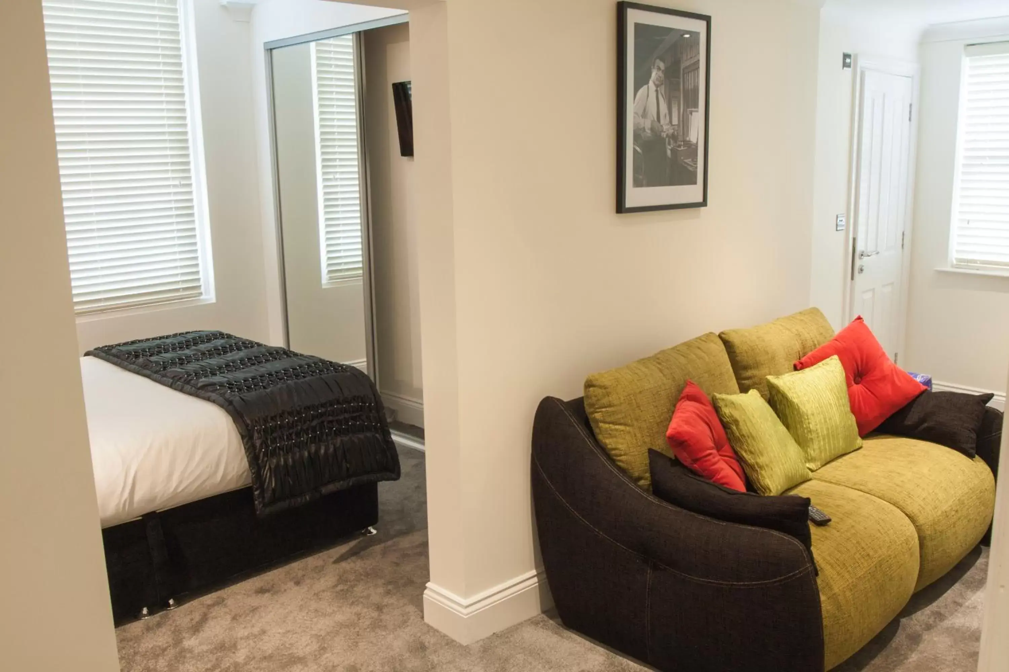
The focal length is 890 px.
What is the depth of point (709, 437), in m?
2.773
